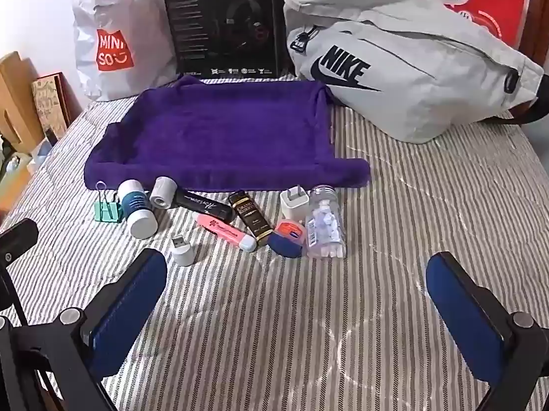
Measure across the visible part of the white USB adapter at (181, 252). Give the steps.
Actual span: about 3.2 cm
Edges: (171, 242), (193, 264)
Span in the image = sqrt((193 - 171)^2 + (264 - 242)^2) = 31 px
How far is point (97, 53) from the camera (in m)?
0.474
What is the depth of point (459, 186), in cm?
36.8
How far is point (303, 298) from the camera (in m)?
0.271
